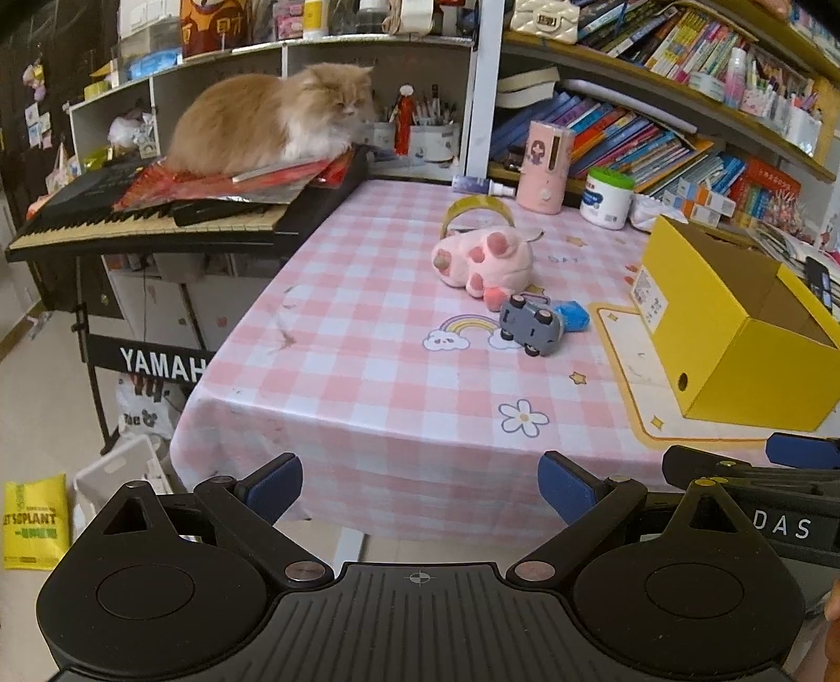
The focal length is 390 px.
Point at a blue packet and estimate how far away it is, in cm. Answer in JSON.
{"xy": [574, 316], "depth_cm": 37.2}
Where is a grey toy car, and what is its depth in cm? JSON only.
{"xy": [531, 324], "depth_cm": 33.9}
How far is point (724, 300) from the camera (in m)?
0.26
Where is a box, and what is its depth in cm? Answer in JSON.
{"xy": [735, 326], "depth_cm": 23.7}
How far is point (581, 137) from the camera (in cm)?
67.5
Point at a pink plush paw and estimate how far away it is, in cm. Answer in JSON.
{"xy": [486, 260], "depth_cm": 37.7}
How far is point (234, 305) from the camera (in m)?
1.08
